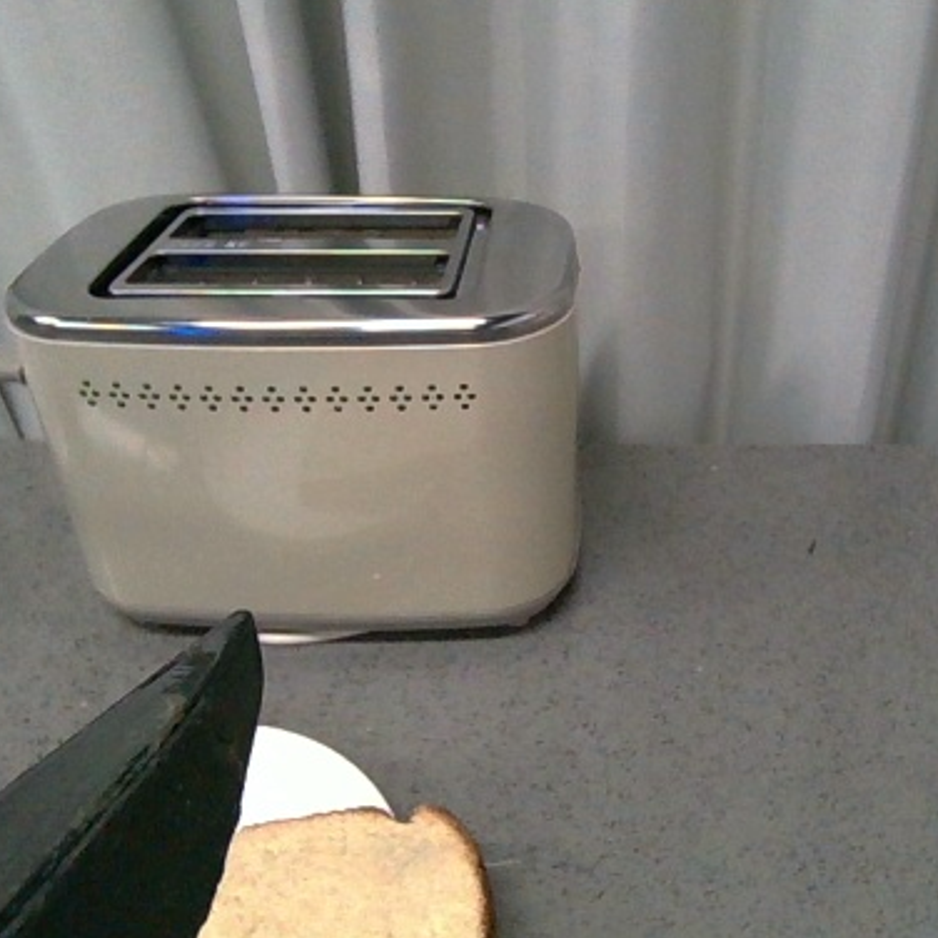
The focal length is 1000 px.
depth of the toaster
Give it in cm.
41.5 cm
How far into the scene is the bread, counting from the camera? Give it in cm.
34.6 cm
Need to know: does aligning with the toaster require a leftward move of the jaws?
Yes
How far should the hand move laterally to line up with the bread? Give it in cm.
Left 8.2 cm
